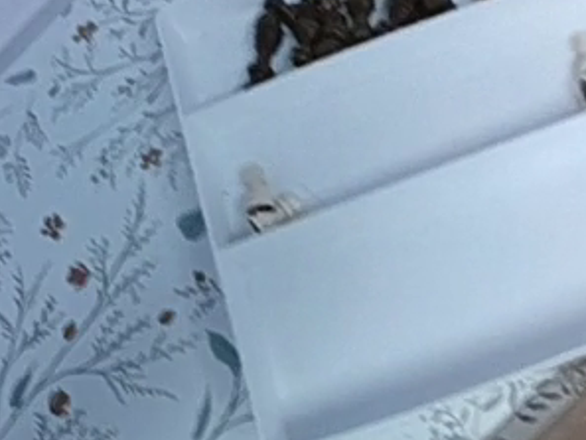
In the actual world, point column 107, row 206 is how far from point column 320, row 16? around 6.6 in
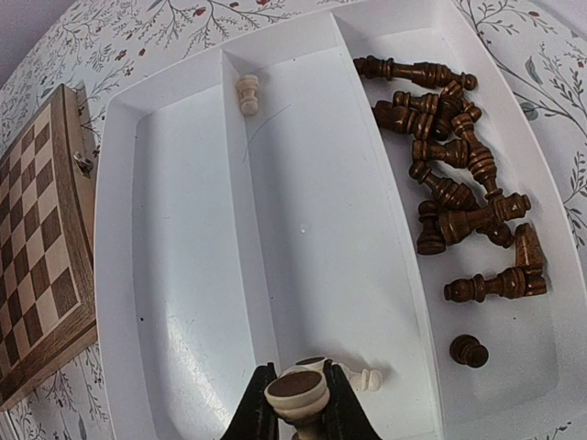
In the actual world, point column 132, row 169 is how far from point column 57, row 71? around 12.3 in
